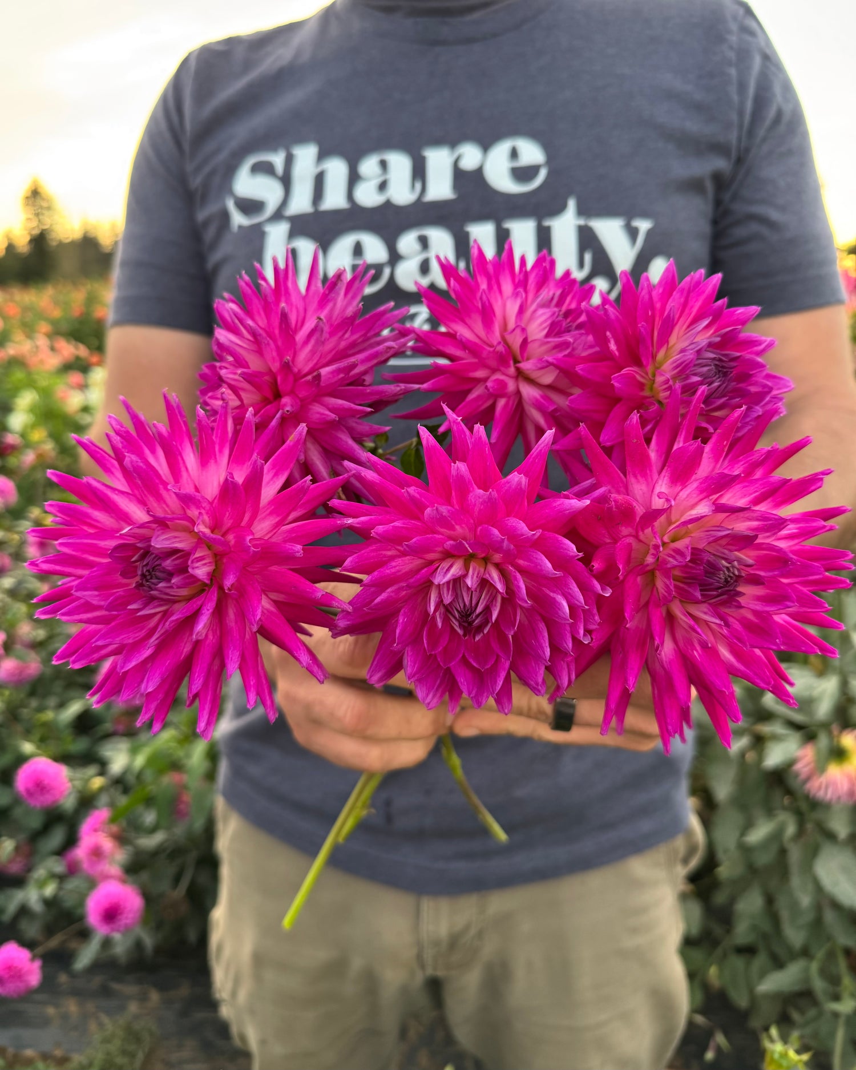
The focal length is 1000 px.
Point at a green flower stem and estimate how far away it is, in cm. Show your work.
Location: (328, 847)
Endpoints: (283, 928), (370, 772)
Size in pixels = sqrt((370 - 283)^2 + (928 - 772)^2) = 179 px
Actual size ≈ 9.5 cm
Depth = focal length * actual size / size in pixels = 1000 * 9.5 / 179 = 53.1 cm
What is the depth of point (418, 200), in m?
0.760
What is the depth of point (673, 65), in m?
0.759
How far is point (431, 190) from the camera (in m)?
0.756
